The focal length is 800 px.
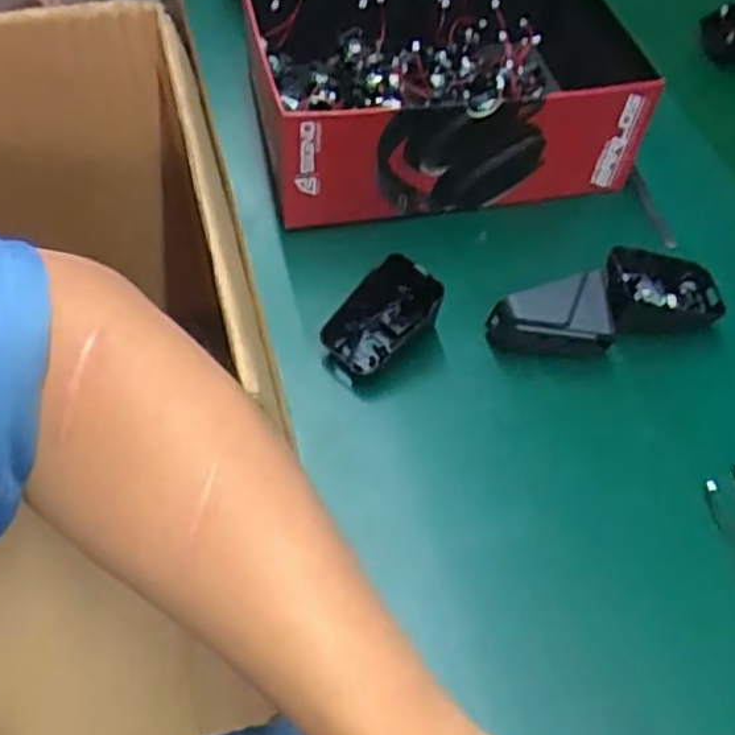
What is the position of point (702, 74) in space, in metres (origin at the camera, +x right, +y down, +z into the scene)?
(0.264, -0.231, 0.630)

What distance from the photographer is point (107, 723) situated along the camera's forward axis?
413 millimetres

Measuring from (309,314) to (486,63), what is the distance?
25.2 centimetres

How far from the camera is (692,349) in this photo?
0.47 meters

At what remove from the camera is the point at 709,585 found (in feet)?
1.28

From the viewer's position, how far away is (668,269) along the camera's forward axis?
1.582ft

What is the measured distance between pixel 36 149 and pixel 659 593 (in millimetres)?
545

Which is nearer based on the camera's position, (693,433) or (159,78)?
(693,433)

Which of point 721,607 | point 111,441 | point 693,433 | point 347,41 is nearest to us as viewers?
point 111,441

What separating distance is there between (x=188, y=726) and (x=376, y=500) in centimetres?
15.3

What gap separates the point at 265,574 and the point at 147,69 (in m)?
0.42

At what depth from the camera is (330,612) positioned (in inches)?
12.07

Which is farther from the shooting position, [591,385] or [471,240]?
[471,240]

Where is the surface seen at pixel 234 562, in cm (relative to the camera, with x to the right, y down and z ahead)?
(-5.0, 7.3, 30.3)

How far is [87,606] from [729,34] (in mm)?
611

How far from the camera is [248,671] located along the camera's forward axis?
0.31m

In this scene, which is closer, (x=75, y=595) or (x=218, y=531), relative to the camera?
(x=218, y=531)

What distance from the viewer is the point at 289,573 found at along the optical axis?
30.6 centimetres

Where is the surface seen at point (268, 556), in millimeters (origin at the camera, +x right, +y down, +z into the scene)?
(-37, 71, 305)

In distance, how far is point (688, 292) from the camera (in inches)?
18.99

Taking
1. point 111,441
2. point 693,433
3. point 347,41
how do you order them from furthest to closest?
point 347,41 → point 693,433 → point 111,441

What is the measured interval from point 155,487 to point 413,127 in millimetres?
268

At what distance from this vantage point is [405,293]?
45.8cm
